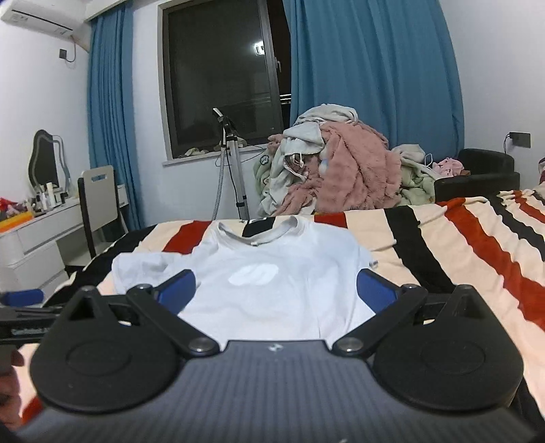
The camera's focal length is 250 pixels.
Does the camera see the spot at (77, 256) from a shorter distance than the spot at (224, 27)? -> yes
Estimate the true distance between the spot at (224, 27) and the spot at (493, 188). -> 2.19 metres
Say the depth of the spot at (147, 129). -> 1.78 metres
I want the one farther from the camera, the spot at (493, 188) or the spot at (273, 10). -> the spot at (273, 10)
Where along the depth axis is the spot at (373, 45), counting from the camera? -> 1.47 metres
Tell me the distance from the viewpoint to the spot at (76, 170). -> 1.55 metres
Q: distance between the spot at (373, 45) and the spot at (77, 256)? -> 2.55 metres
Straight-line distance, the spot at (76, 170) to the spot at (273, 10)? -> 2.05 metres
